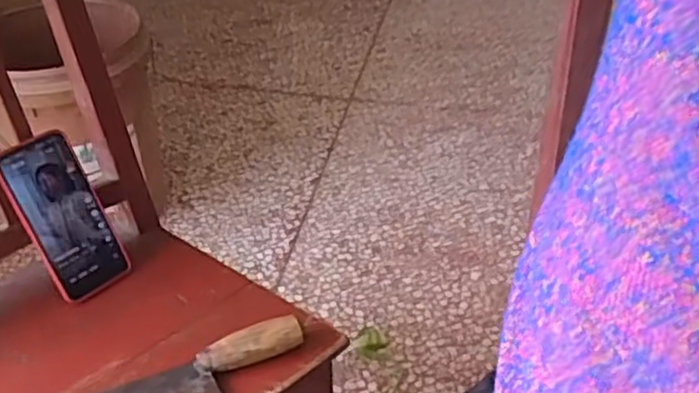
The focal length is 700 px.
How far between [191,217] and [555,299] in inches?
46.75

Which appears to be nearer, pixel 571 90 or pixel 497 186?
pixel 571 90

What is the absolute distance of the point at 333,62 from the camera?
1.839 m

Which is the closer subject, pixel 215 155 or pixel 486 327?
pixel 486 327

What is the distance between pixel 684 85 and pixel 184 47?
1880mm

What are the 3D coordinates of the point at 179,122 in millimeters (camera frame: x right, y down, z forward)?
(-390, -169, 1587)

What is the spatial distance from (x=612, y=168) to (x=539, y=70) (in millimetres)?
1677

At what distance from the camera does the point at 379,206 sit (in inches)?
53.67

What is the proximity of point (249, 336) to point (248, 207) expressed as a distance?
74.4cm

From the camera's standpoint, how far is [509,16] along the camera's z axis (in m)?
2.055

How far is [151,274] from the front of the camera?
2.338 feet

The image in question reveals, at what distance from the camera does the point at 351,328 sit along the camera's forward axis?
1110mm

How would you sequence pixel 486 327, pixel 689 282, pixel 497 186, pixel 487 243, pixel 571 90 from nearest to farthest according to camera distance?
pixel 689 282
pixel 571 90
pixel 486 327
pixel 487 243
pixel 497 186

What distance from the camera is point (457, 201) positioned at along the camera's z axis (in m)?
1.383

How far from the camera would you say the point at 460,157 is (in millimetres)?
1506

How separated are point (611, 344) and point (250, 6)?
209.8 centimetres

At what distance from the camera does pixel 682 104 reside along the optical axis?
14.3cm

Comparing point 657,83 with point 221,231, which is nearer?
point 657,83

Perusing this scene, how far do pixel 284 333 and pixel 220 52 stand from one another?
1.411m

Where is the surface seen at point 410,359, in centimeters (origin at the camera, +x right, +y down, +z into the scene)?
(9.2, 24.8, 106.3)

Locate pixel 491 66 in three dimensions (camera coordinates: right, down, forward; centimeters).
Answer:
(35.0, -32.3, 181.0)

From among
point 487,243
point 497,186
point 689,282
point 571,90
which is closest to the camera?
point 689,282

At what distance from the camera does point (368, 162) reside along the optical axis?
1.482 meters
